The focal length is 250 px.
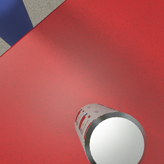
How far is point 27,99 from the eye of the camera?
1.092 ft

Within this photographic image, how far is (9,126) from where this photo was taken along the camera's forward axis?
33.0 centimetres

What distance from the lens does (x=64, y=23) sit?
1.117 feet

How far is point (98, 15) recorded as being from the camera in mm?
345

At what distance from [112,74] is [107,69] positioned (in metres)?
0.010

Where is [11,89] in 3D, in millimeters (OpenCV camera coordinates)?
(-96, 10, 331)

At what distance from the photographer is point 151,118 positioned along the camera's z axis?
34.8 cm

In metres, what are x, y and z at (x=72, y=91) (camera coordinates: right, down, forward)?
(-0.012, 0.012, 0.339)

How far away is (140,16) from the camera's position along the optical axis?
351 millimetres

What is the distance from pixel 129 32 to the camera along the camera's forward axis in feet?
1.144

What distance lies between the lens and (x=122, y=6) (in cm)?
34.9
